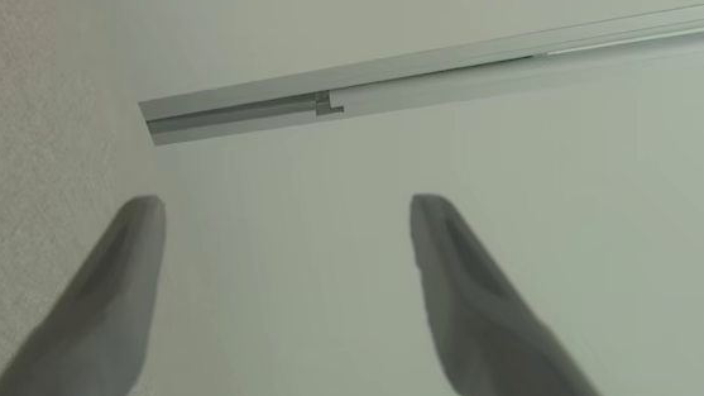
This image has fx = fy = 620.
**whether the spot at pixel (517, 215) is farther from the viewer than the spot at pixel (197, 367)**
Yes

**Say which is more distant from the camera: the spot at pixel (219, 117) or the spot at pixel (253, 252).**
The spot at pixel (253, 252)

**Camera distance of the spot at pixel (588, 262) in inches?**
About 37.1 inches

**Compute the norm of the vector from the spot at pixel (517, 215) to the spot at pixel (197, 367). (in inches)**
About 21.9 inches

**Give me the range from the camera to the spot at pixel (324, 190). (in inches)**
About 33.1 inches

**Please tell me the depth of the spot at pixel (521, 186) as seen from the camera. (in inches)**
About 33.7 inches

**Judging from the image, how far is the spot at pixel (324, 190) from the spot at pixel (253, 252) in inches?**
About 5.8 inches

